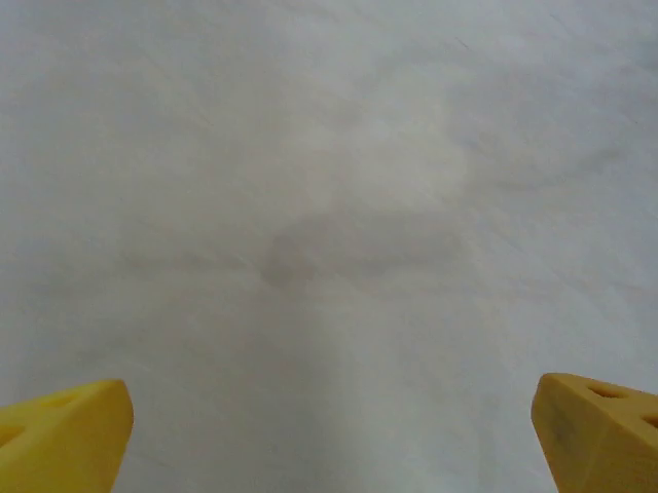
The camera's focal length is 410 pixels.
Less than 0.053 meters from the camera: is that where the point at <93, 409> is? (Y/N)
N
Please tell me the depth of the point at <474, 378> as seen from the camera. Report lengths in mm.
approximately 167 millimeters
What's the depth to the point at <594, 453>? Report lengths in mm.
approximately 73 millimeters
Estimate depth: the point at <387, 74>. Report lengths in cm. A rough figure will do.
approximately 21 centimeters
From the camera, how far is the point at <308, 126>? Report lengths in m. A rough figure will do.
approximately 0.20 meters
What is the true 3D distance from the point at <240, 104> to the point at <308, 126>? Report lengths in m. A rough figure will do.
approximately 0.04 meters
